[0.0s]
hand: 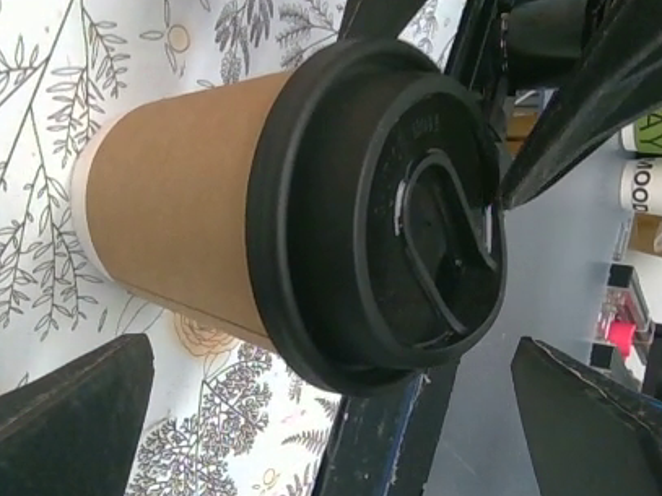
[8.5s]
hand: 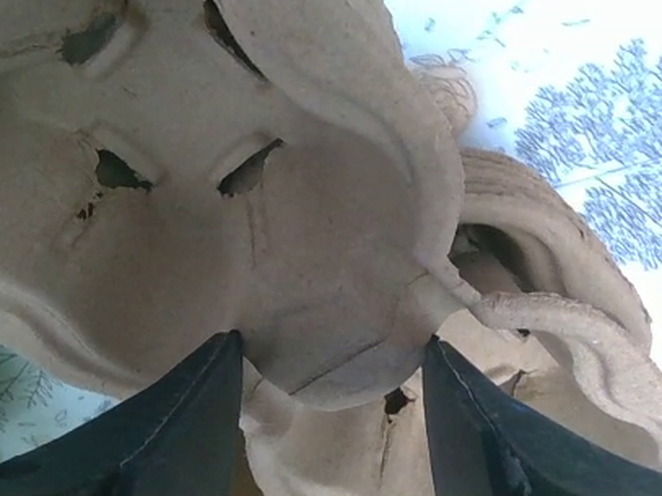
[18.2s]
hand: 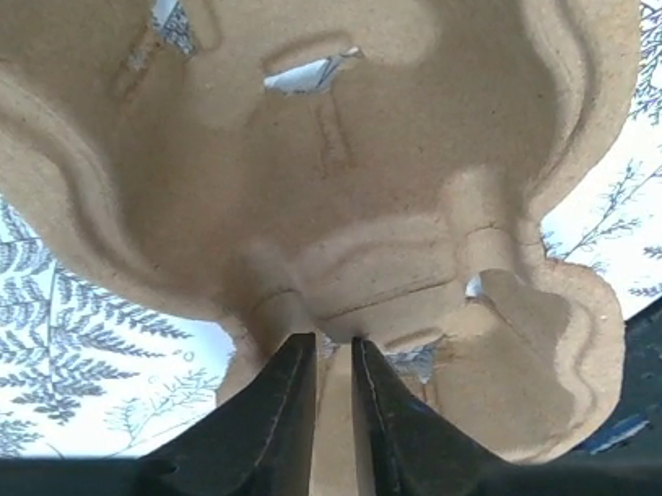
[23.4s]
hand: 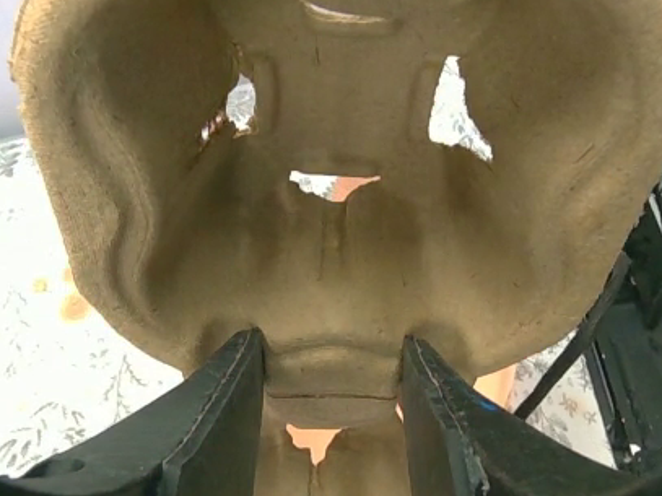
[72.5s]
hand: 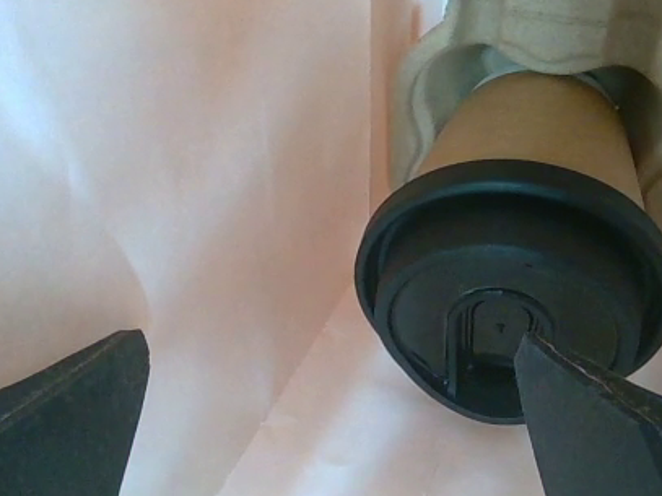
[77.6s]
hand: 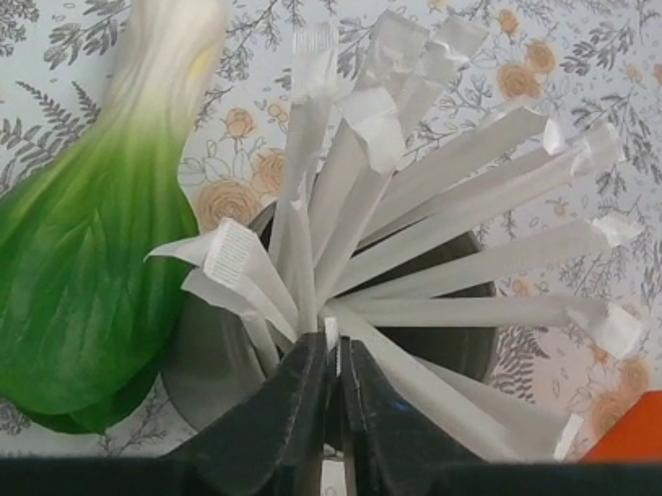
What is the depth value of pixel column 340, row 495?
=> Looks like 0.360 m.
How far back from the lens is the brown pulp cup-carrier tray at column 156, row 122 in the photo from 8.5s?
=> Roughly 0.157 m.
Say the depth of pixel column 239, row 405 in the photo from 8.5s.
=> 0.142 m.
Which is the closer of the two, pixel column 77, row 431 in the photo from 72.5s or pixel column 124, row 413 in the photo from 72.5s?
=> Should be pixel column 77, row 431 in the photo from 72.5s.
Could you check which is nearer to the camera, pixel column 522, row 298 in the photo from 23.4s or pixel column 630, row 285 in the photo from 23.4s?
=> Going with pixel column 522, row 298 in the photo from 23.4s.
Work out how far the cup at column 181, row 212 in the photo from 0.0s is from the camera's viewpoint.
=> Its depth is about 0.151 m.
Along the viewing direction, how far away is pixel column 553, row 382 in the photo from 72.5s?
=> The depth is 0.126 m.
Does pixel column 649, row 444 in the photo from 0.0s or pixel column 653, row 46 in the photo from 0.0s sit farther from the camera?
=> Pixel column 653, row 46 in the photo from 0.0s is the more distant one.
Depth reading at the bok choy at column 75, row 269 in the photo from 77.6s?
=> Estimated at 0.270 m.
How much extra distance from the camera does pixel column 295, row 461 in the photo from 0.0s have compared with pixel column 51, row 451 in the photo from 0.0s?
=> My estimate is 0.202 m.
